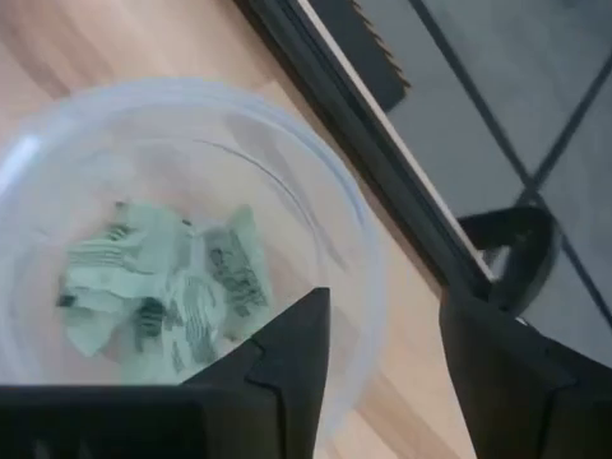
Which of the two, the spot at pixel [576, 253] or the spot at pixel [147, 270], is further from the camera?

the spot at pixel [576, 253]

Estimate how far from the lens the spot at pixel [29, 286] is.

about 16.1 cm

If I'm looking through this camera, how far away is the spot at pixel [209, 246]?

about 18.7 cm

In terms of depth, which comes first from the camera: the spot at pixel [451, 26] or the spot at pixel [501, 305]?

the spot at pixel [501, 305]

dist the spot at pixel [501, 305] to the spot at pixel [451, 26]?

about 174.6 cm

